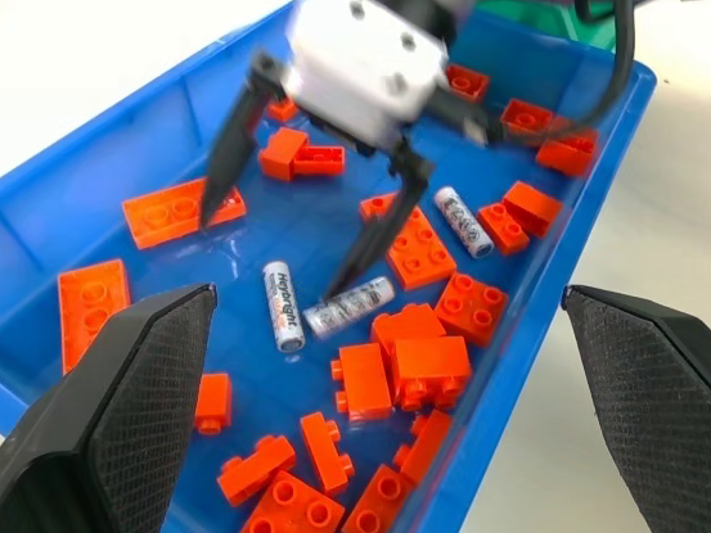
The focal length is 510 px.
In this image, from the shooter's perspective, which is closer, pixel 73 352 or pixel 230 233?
pixel 73 352

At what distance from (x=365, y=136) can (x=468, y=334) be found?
10.1cm

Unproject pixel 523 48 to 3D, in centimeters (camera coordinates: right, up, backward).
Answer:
(10.7, 13.9, -32.0)

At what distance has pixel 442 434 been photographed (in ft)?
0.65

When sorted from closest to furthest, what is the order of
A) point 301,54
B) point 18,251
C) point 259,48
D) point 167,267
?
point 301,54, point 18,251, point 167,267, point 259,48

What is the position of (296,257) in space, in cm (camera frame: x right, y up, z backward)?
(-3.1, 0.4, -26.4)

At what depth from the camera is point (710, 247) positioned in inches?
11.65

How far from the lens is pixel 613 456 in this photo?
0.09 metres

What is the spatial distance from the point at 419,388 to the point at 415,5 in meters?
0.14

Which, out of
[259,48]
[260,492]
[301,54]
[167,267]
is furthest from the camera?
[259,48]

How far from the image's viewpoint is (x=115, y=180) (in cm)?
25.1

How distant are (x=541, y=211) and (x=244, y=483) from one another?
7.90 inches

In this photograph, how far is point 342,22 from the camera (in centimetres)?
16.6

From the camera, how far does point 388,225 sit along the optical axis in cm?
22.5

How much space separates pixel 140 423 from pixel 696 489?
7.2 centimetres

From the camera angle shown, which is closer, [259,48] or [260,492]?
[260,492]

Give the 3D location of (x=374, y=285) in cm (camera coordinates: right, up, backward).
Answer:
(0.9, -0.9, -24.1)

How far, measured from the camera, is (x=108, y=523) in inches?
2.35

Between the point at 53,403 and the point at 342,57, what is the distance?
0.457 ft

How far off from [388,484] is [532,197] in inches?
6.82

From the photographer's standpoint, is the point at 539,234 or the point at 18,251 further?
the point at 539,234

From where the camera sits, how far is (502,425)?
6.25 inches

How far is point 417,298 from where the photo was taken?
0.821ft
